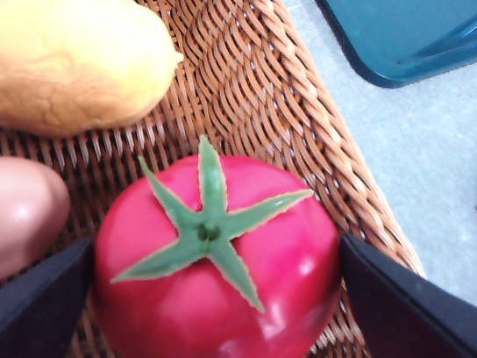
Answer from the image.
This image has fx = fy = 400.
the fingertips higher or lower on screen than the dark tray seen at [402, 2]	Lower
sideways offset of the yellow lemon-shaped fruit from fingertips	2 in left
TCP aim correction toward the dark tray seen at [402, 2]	5 in right, 3 in up
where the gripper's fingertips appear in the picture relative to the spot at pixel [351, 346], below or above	Above
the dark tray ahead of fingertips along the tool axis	7 in
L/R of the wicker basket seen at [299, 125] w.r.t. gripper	Right
